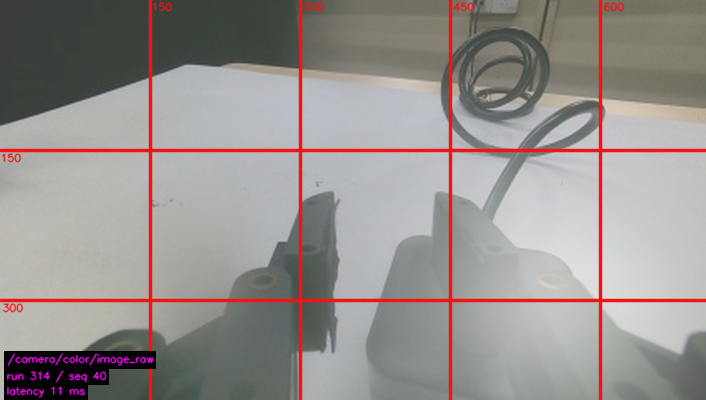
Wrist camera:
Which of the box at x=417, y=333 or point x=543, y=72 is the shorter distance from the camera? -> The box at x=417, y=333
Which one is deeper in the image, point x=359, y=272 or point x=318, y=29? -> Point x=318, y=29
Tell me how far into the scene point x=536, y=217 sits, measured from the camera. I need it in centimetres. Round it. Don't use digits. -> Twenty-three centimetres
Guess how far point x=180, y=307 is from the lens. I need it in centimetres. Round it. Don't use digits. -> Nineteen centimetres
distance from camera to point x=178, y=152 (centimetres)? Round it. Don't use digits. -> Thirty-five centimetres
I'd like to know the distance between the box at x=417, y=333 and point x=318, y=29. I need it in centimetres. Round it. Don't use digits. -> One hundred seventy-eight centimetres
